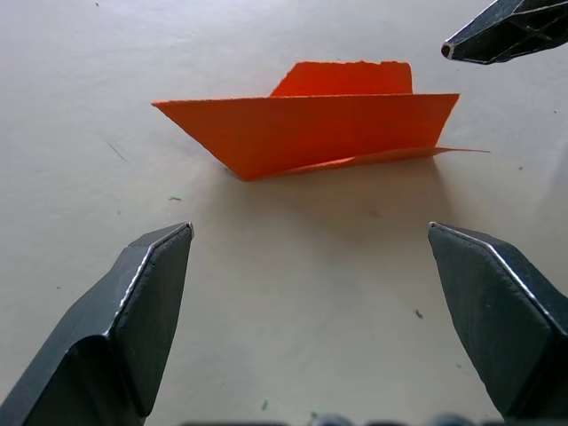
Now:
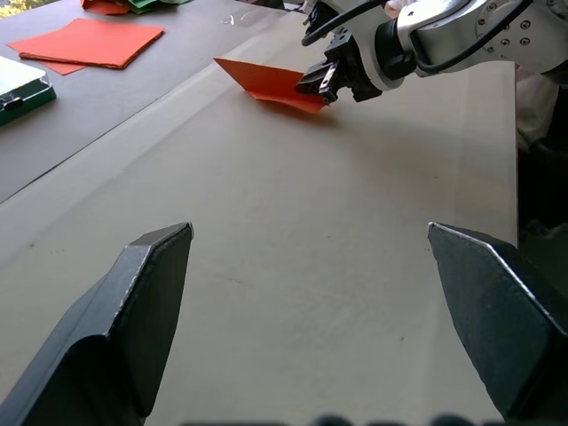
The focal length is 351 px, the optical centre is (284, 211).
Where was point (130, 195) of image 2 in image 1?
out of view
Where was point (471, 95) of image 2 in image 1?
out of view
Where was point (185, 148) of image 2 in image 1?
out of view
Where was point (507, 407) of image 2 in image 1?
on the gripper
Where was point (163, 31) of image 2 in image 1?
out of view
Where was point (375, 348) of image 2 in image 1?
[480, 165]
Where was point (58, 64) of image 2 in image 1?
out of view
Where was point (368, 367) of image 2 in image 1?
[471, 176]
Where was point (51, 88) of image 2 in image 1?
out of view
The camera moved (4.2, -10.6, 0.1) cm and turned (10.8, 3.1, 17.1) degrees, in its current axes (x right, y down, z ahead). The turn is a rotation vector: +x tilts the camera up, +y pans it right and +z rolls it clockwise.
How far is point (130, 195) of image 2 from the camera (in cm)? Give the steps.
In image 1: out of view, so can't triangulate
Depth by eye ~ 30.2 cm
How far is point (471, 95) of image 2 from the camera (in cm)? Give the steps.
In image 1: out of view, so can't triangulate
Depth by eye ~ 47.2 cm
